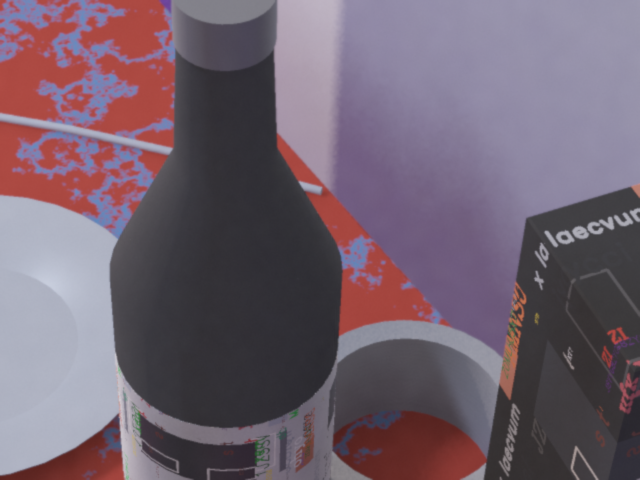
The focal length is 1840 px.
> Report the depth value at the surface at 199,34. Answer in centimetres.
51.0 centimeters
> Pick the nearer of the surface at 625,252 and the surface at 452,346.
The surface at 625,252
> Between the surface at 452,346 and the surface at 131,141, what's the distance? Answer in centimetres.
22.5 centimeters
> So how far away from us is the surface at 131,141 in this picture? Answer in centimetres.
90.2 centimeters
